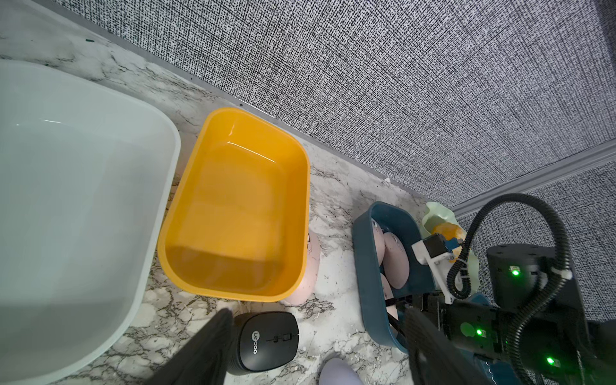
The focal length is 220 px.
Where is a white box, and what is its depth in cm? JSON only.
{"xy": [83, 200], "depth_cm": 22.8}
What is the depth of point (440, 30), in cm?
35.3
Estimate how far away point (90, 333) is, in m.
0.20
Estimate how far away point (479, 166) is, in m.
0.62
